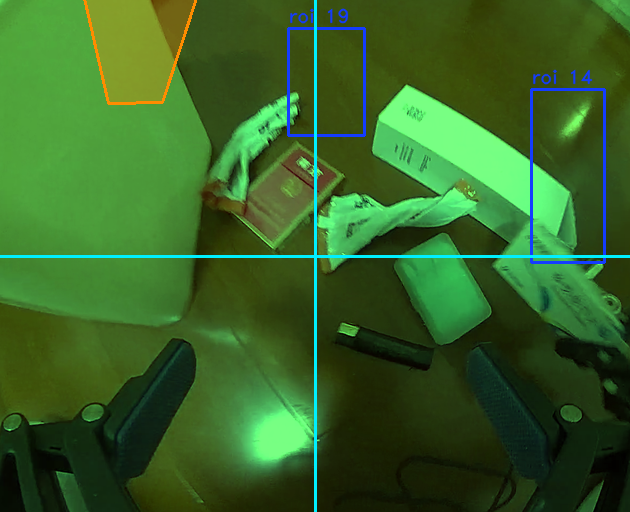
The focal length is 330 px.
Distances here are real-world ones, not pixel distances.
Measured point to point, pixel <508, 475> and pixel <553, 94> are 452 millimetres apart.
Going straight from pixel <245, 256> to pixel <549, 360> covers 304 millimetres.
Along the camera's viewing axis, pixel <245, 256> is 282 millimetres out.
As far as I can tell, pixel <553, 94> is 314 millimetres from the camera.
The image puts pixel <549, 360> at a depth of 248 millimetres.
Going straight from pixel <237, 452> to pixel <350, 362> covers 124 millimetres.
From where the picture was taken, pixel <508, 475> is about 216 millimetres away.
